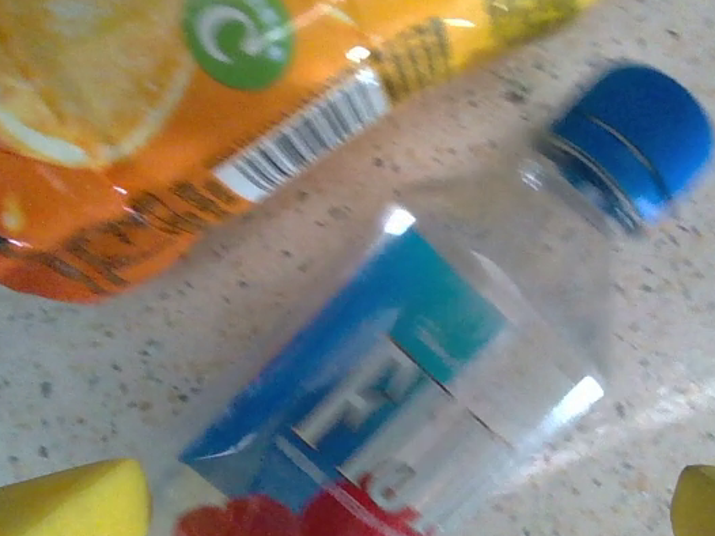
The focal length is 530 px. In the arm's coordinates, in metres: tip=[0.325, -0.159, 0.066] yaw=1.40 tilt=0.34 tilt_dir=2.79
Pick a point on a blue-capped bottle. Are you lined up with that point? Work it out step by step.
Blue-capped bottle: at (450, 355)
Going straight down, the gripper lands at: (408, 491)
Gap right in the image ≈ 0.007 m
Gap up in the image ≈ 0.025 m
Image right, in the arm's axes = (cos(yaw), sin(yaw)) = (cos(1.40), sin(1.40)) = (0.170, 0.985)
Image up, in the arm's axes = (-sin(yaw), cos(yaw)) = (-0.985, 0.170)
Move = gap right × image right + gap up × image up = 0.007 × (0.170, 0.985) + 0.025 × (-0.985, 0.170) = (-0.023, 0.011) m
Goal = tip + move = (0.325, -0.159) + (-0.023, 0.011) = (0.302, -0.148) m
Length of the move = √((-0.023)² + 0.011²) = 0.025 m
Lined up (within 0.02 m)? 0.025 ≥ 0.02, so no
